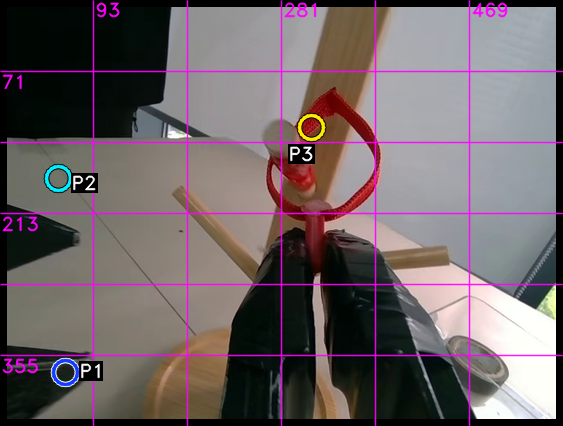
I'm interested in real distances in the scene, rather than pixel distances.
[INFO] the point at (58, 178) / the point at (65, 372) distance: 43.9 centimeters
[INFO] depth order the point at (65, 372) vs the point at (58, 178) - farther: the point at (58, 178)
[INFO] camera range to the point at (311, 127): 10.2 centimeters
